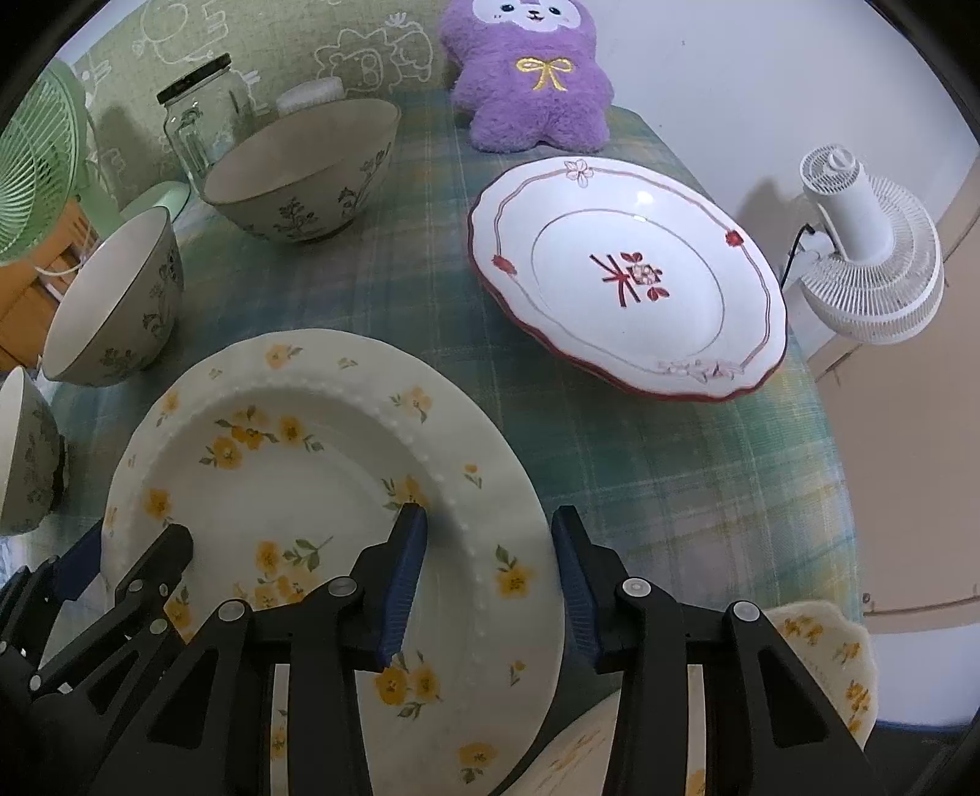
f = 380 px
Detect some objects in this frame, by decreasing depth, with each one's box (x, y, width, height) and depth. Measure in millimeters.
1. white plate red rim: [469, 157, 319, 245], 175 mm
2. white floral bowl: [204, 99, 197, 143], 163 mm

